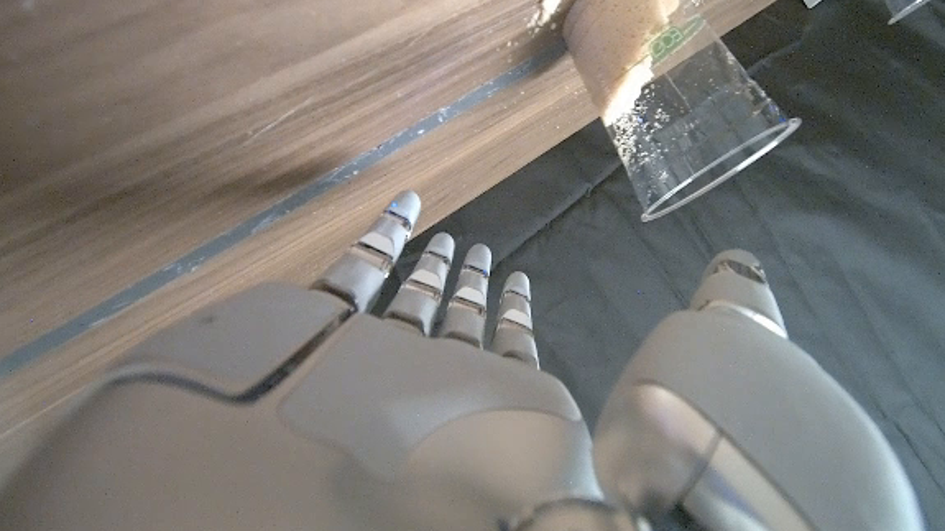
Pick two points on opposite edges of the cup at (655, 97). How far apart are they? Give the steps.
Actual size ≈ 12.8 cm
Edge pixels: (572, 5), (728, 179)
Size in the image = sqrt((728 - 572)^2 + (179 - 5)^2) = 234 px
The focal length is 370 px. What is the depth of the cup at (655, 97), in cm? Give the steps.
Distance = focal length * actual size / size in the image = 370 * 12.8 / 234 = 20.2 cm
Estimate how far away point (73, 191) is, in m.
0.115
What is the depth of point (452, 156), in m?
0.312
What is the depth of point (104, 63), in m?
0.091
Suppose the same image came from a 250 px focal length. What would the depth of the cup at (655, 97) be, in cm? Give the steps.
Distance = focal length * actual size / size in the image = 250 * 12.8 / 234 = 13.7 cm
